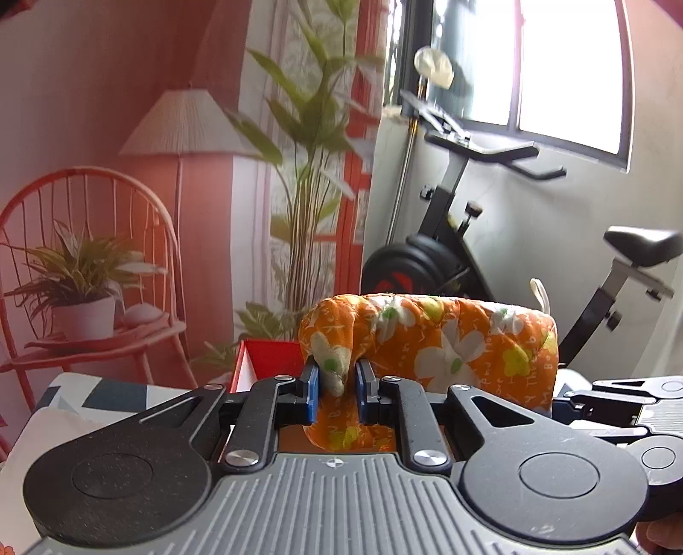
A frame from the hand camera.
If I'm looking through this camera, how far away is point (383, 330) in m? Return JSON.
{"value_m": 0.164}
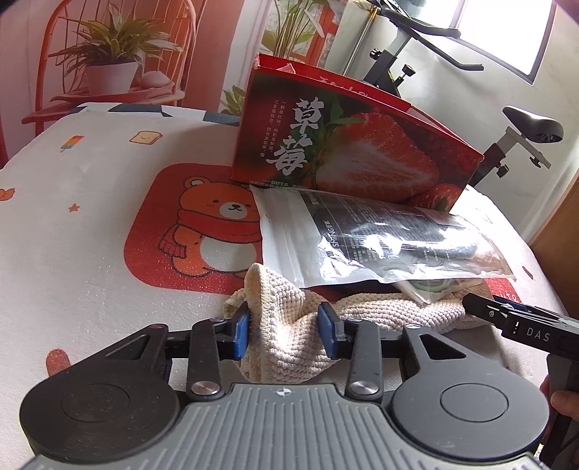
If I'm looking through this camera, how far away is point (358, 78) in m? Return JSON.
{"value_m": 1.236}
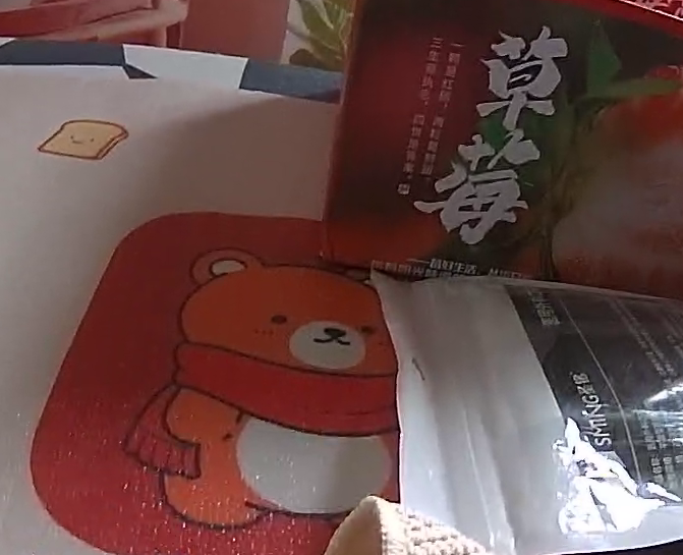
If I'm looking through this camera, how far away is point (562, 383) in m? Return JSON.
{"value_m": 0.224}
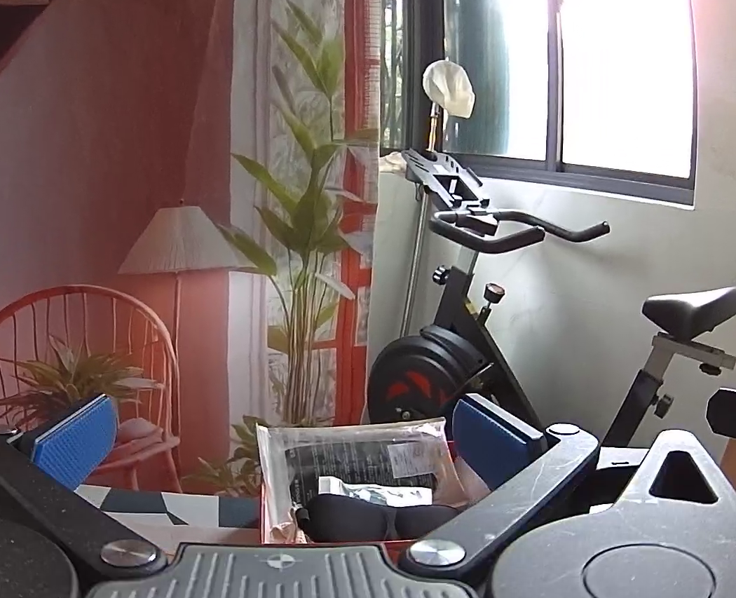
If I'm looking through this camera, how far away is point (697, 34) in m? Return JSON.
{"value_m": 1.050}
